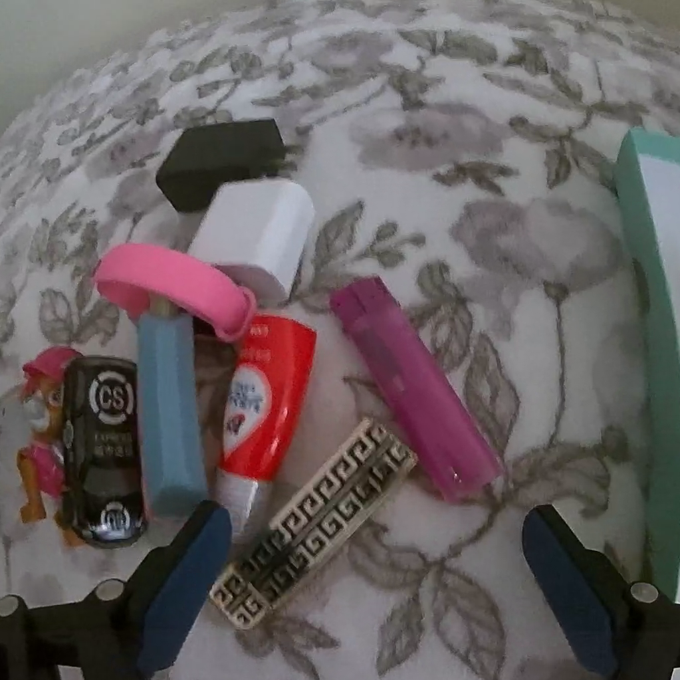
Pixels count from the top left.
Confirm or deny: the purple tube near (413,390) is wider than 4 centimeters.
Answer:
No.
For this image, determine the depth of the pink wristband near (174,284). (in centimeters)
Answer:
11.5 centimeters.
Check which of the black box near (224,157) and the black-and-cream patterned clip near (314,523) is farther from the camera.
Answer:
The black box.
Where along the depth axis is the purple tube near (413,390), counting from the camera? (in centimeters)
Answer:
12.5 centimeters.
Identify whichever of the floral bedspread near (433,144) and the red tube near (267,403) lies farther from the camera.
Answer:
The floral bedspread.
